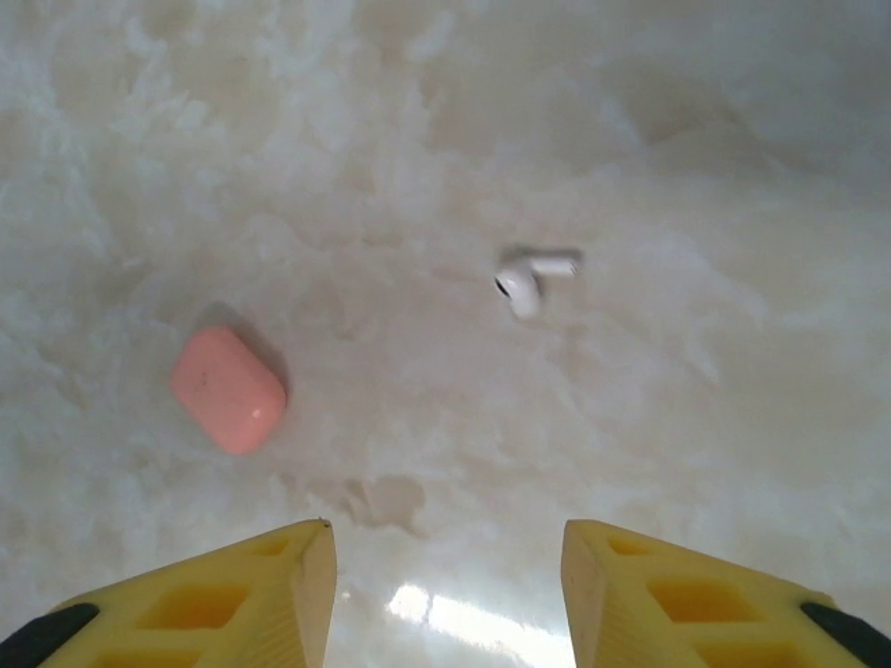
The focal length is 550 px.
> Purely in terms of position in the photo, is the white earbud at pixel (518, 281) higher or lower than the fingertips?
Higher
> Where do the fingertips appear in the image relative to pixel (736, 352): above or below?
Below
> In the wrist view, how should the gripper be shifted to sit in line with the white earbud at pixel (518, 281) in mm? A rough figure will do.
Right by 28 millimeters, up by 1 millimeter
